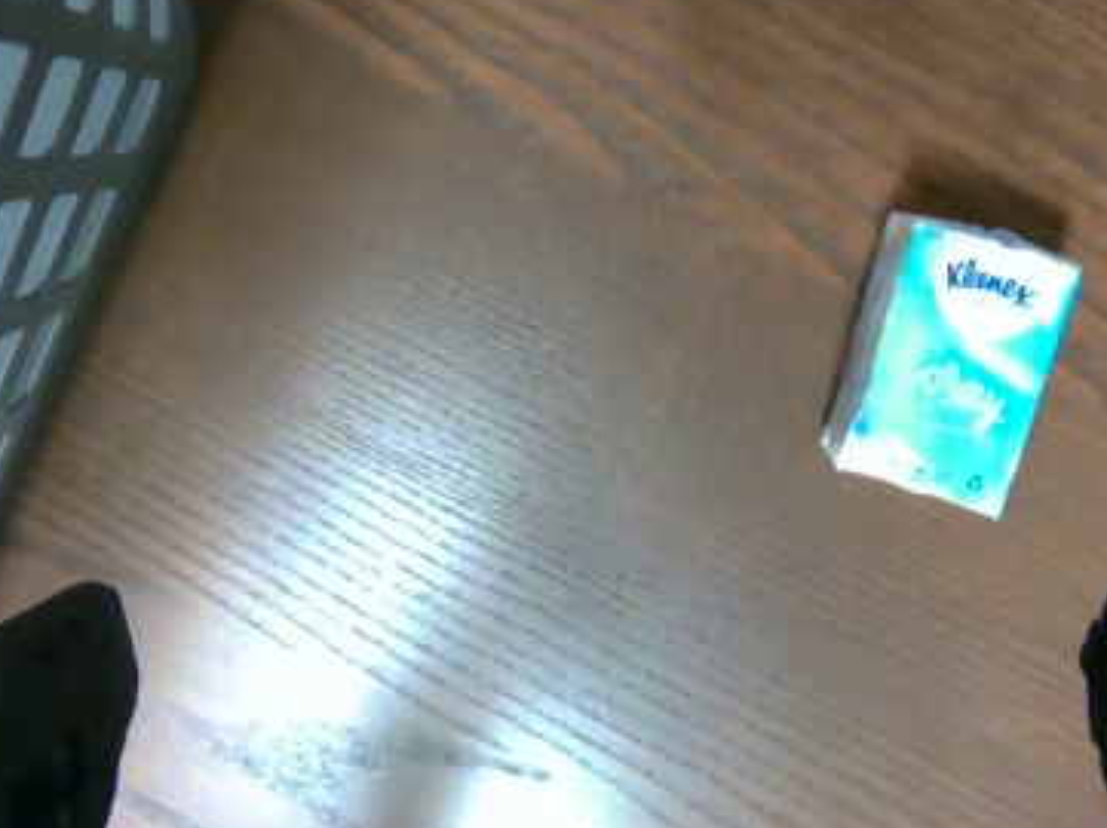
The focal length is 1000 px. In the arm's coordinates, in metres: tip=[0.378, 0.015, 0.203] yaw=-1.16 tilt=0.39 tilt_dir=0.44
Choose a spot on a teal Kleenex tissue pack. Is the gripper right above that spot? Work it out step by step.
Teal Kleenex tissue pack: pixel (955, 363)
Going straight down, the gripper lands at: (603, 352)
Offset right in the picture ≈ 0.096 m
Offset up in the picture ≈ 0.003 m
Picture right, in the arm's axes = (cos(yaw), sin(yaw)) = (cos(-1.16), sin(-1.16)) = (0.399, -0.917)
Picture up, in the arm's axes = (-sin(yaw), cos(yaw)) = (0.917, 0.399)
Move = offset right × picture right + offset up × picture up = 0.096 × (0.399, -0.917) + 0.003 × (0.917, 0.399) = (0.041, -0.087) m
New position = tip + move = (0.378, 0.015) + (0.041, -0.087) = (0.419, -0.072) m
Length of the move = √(0.041² + (-0.087)²) = 0.096 m
Lined up (within 0.02 m)? 0.096 ≥ 0.02, so no
